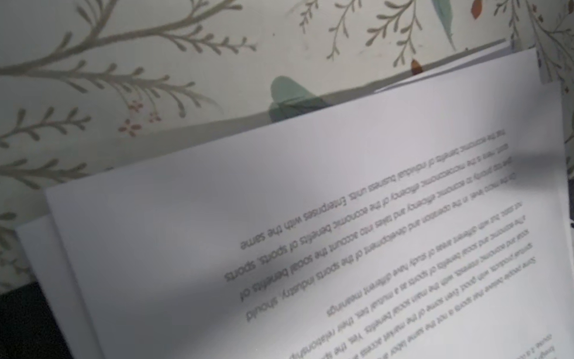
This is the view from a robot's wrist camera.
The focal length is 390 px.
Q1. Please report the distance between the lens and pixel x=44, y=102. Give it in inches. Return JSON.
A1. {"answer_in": 4}

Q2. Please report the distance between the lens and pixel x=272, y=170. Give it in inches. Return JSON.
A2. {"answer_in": 5}

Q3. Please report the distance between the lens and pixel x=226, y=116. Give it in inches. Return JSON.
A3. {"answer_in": 5}

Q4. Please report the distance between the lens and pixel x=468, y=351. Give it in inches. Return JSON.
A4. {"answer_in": 6}

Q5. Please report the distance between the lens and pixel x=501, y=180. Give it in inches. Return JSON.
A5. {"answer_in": 7}

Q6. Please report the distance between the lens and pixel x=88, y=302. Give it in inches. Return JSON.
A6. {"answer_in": 4}

